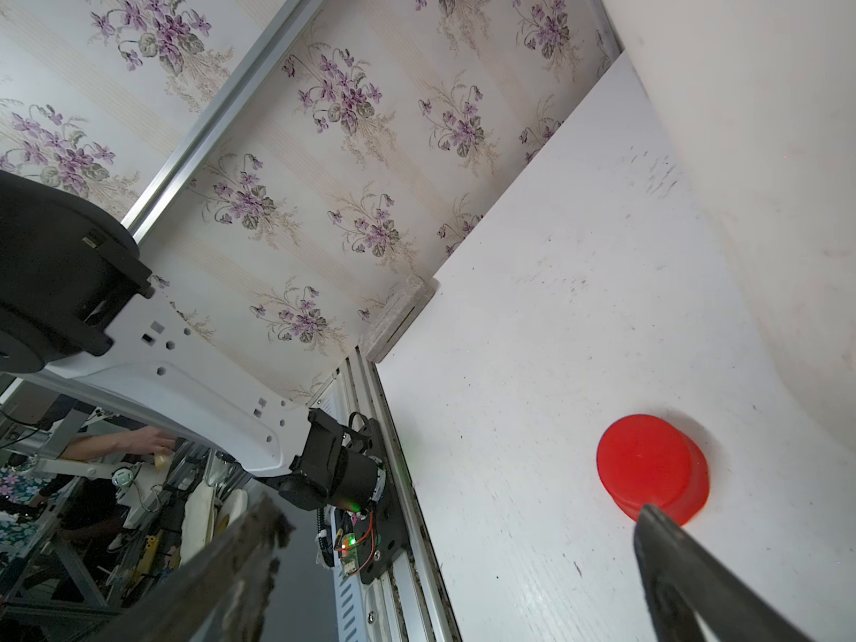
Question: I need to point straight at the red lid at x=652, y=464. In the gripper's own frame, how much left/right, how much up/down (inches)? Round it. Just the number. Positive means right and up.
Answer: +5, -4

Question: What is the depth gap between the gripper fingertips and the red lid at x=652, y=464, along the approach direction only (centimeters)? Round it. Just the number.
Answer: 12

